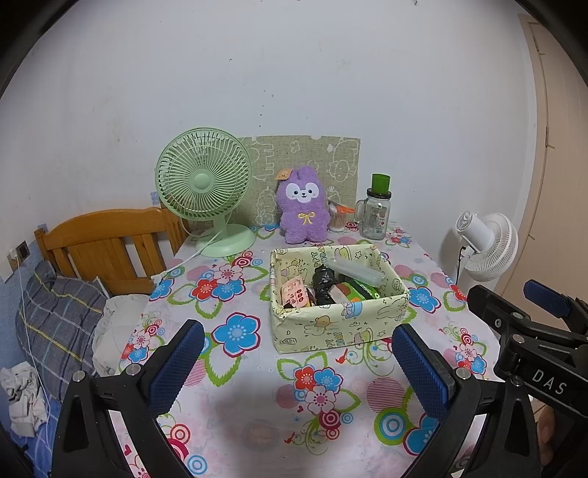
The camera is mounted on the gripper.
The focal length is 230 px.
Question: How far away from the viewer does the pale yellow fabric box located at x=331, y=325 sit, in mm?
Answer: From where the picture was taken, the pale yellow fabric box located at x=331, y=325 is about 288 mm away.

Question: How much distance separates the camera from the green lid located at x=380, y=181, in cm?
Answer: In camera coordinates, the green lid located at x=380, y=181 has a depth of 55.9 cm.

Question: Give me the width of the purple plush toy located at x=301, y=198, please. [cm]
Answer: To fit around the purple plush toy located at x=301, y=198, the fingers should spread 12.7 cm.

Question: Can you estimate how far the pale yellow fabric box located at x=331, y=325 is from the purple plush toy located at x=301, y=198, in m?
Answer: The purple plush toy located at x=301, y=198 and the pale yellow fabric box located at x=331, y=325 sit about 0.395 m from each other.

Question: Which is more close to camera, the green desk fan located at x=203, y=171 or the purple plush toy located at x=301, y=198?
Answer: The nearer to the camera, of the green desk fan located at x=203, y=171 and the purple plush toy located at x=301, y=198, is the green desk fan.

